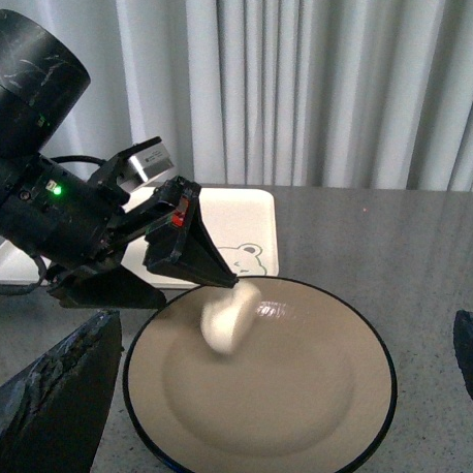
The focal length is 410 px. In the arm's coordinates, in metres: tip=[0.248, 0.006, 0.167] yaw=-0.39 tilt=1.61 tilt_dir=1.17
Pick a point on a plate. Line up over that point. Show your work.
Plate: at (301, 400)
Going straight down, the gripper lands: below the picture
Gap right in the picture: about 0.033 m
Gap up in the picture: about 0.159 m
Picture right, in the arm's axes = (cos(yaw), sin(yaw)) = (cos(-0.39), sin(-0.39)) = (0.925, -0.380)
Picture up, in the arm's axes = (-sin(yaw), cos(yaw)) = (0.380, 0.925)
Move = gap right * picture right + gap up * picture up = 0.033 * (0.925, -0.380) + 0.159 * (0.380, 0.925) = (0.091, 0.135) m
Goal = tip + move = (0.248, 0.006) + (0.091, 0.135) = (0.339, 0.141) m
Length of the move = sqrt(0.091^2 + 0.135^2) = 0.163 m
Lined up before the move (within 0.02 m)? 0.163 >= 0.02, so no
